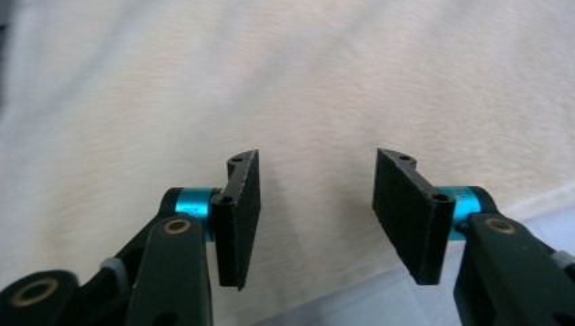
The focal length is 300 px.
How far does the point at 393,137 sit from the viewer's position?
14.1cm

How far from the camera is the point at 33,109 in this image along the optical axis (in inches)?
6.14

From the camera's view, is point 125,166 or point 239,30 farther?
point 239,30

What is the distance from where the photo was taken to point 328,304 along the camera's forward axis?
0.108 m

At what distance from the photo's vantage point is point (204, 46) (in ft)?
0.564

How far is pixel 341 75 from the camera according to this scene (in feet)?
0.522

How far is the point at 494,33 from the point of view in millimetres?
169

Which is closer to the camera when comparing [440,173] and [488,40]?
[440,173]

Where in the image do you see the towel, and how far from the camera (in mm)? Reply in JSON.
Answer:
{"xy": [305, 102], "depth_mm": 151}

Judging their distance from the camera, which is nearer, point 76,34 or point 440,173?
point 440,173

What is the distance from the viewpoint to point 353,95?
15.3 cm

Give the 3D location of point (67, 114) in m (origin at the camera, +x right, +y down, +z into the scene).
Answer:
(-0.115, -0.025, 0.153)

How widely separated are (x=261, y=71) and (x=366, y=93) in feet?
0.190

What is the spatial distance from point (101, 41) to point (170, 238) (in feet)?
0.558

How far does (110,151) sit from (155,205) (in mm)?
47

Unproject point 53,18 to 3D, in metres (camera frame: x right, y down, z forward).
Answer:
(-0.152, -0.094, 0.190)

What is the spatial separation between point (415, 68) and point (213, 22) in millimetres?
123

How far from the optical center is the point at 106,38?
0.179m
